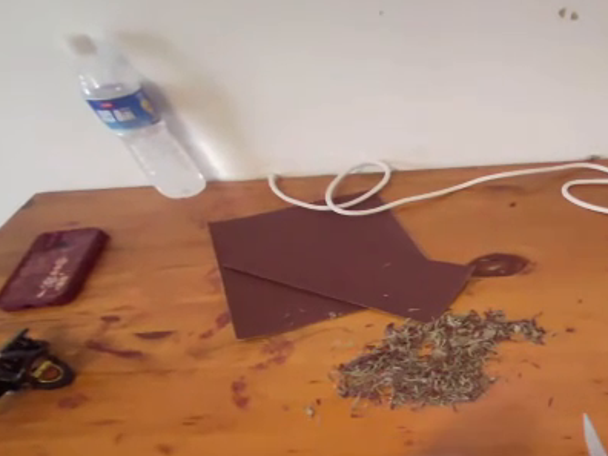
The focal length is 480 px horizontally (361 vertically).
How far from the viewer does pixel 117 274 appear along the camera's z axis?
654 millimetres

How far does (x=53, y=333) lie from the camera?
22.84 inches

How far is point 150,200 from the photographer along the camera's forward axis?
0.81 meters

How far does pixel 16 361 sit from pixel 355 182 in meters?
0.46

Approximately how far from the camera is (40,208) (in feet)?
2.75

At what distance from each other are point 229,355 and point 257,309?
0.234ft

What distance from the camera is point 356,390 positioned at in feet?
1.29

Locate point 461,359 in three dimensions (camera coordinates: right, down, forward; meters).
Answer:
(0.130, 0.144, 0.390)

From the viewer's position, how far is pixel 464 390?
359 mm

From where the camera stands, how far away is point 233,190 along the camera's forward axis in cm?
77.8

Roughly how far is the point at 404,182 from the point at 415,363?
376 mm

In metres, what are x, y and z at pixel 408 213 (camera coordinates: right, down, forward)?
(0.123, -0.026, 0.615)

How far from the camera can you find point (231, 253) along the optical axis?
2.025ft

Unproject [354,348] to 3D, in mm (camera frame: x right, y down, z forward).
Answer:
(39, 142, 442)

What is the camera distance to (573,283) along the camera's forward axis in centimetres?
44.3
